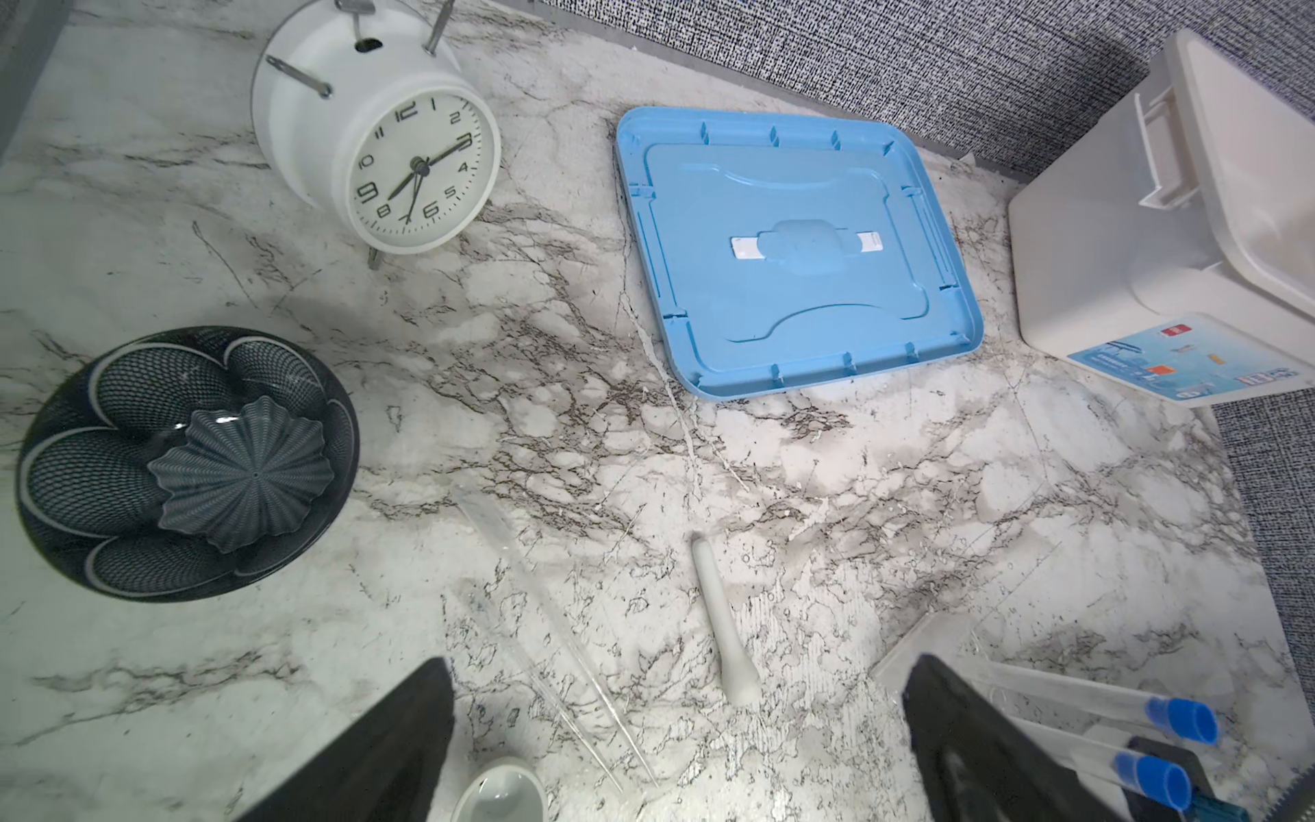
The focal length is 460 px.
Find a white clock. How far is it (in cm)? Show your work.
Position in the image: (422, 129)
Opposite edges: (270, 163), (472, 86)
Apparent span = √((472 − 270)² + (163 − 86)²) = 216 px
True span ≈ 10.6 cm
Distance from the camera = focal length × true span ÷ apparent span = 460 × 10.6 ÷ 216 = 22.6 cm
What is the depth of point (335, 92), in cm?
20.9
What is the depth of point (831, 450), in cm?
37.7
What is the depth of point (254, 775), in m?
0.222
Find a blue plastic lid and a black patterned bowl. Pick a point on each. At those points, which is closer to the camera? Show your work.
Blue plastic lid: pixel (801, 252), depth ≈ 41.2 cm
Black patterned bowl: pixel (189, 455), depth ≈ 22.9 cm
Depths: 22.9 < 41.2
Answer: black patterned bowl
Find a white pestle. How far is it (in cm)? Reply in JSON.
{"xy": [742, 683], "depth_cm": 28.7}
